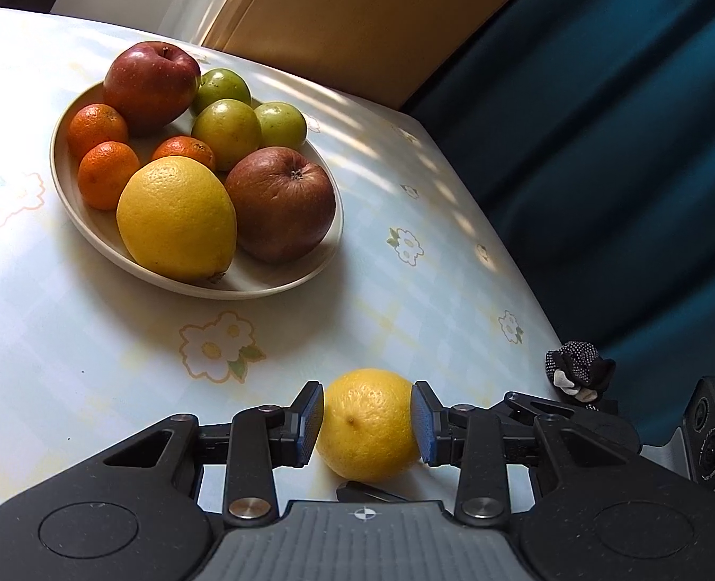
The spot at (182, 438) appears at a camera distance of 0.081 metres.
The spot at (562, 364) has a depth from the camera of 0.358 metres.
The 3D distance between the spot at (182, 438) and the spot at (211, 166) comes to 0.170 metres.
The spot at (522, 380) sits 0.355 metres from the camera.
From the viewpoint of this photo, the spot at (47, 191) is 0.163 metres away.
